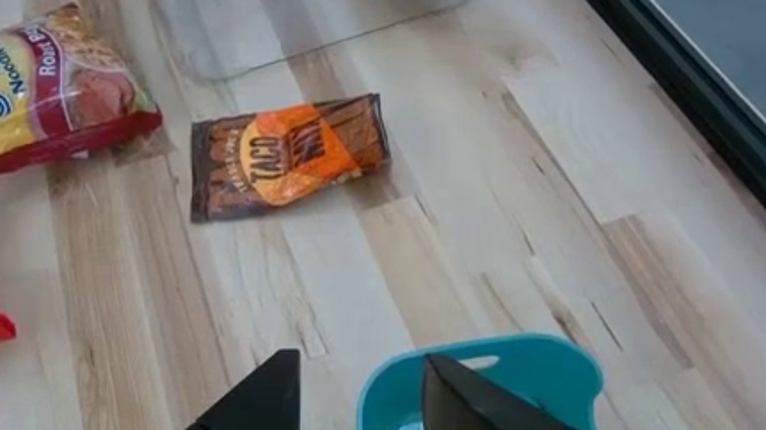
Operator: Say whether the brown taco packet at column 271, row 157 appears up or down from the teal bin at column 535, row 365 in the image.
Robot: Up.
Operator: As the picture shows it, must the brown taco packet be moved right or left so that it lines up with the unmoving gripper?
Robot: Right.
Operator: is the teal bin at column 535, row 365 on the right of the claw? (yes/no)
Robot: Yes.
